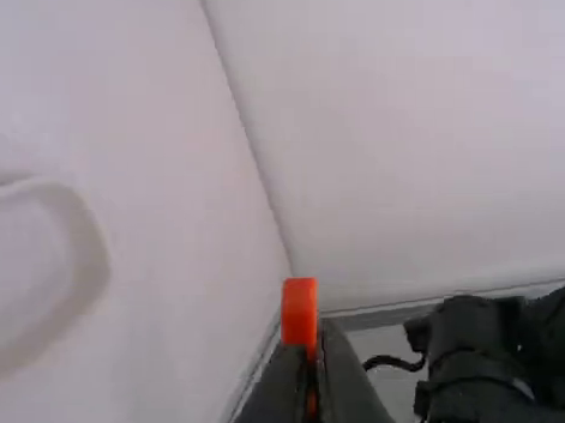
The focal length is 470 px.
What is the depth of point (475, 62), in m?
0.828
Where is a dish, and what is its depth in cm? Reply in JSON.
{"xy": [6, 279], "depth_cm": 42.1}
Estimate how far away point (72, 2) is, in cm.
58.6
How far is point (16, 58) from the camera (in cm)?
48.6
